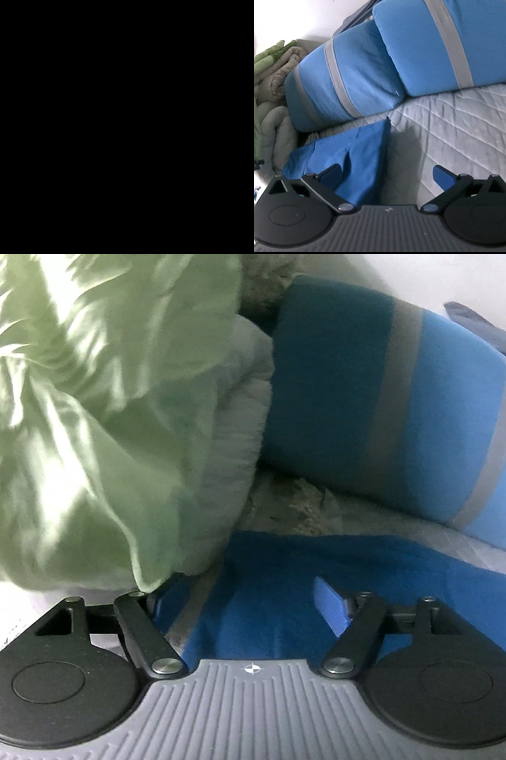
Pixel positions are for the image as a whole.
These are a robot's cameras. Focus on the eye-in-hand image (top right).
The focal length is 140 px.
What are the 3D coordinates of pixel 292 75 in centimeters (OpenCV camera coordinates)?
(-40.2, -23.2, 54.0)

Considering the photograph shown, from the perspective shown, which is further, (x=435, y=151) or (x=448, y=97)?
(x=448, y=97)

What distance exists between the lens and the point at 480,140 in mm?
223

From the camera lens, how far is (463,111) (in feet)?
0.958

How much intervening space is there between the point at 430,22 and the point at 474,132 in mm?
273

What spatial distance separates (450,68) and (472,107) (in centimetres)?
11.0

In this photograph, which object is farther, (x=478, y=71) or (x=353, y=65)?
(x=353, y=65)

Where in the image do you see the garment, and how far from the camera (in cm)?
(354, 151), 30.4 cm

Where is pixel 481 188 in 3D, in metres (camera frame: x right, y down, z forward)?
(0.057, 0.035, 0.061)

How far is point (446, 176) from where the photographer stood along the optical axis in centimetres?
9.7

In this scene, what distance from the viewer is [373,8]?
32.7 cm

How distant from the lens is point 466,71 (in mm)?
289

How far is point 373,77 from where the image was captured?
0.407 metres

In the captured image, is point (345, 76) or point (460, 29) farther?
point (345, 76)

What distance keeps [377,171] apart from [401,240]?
21.8cm

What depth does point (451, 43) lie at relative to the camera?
0.881 feet

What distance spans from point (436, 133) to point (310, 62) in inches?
19.91

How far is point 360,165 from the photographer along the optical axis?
27.2 centimetres
